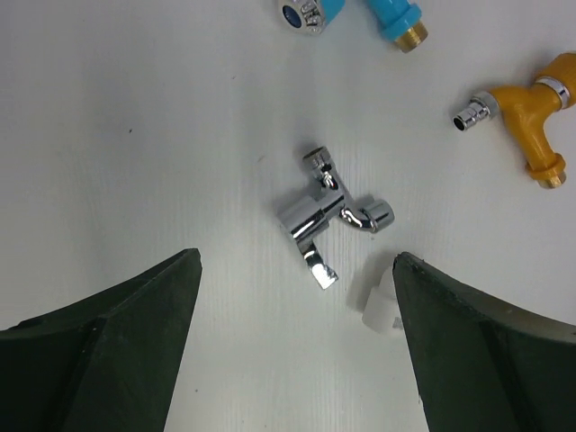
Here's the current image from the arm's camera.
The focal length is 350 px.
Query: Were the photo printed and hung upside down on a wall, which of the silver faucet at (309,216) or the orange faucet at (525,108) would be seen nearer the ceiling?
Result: the silver faucet
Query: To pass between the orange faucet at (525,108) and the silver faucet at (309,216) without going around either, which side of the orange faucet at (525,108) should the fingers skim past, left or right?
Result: left
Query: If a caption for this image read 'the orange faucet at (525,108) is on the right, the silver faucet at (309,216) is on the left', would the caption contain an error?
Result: no
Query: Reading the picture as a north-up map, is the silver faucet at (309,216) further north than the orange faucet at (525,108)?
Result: no
